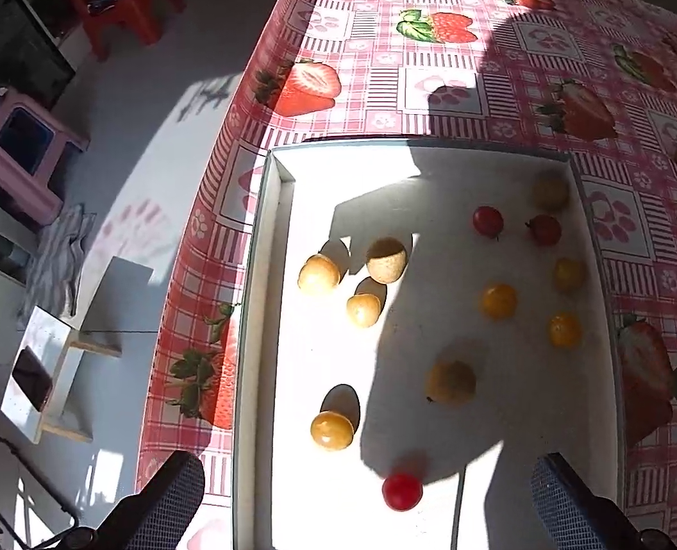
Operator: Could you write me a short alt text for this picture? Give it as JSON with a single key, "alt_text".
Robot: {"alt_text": "Small red, yellow and tan round fruits scattered in a shallow white tray on a patterned tablecloth, partly in shadow."}
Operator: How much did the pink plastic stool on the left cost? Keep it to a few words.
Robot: Can't tell from the photo.
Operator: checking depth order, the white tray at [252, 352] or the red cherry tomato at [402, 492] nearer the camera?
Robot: Should be the red cherry tomato.
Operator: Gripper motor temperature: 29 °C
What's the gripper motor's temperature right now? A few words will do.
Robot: It's 29 °C.
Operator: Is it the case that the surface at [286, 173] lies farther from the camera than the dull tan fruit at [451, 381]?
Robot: Yep.
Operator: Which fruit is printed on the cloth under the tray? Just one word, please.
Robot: Strawberry
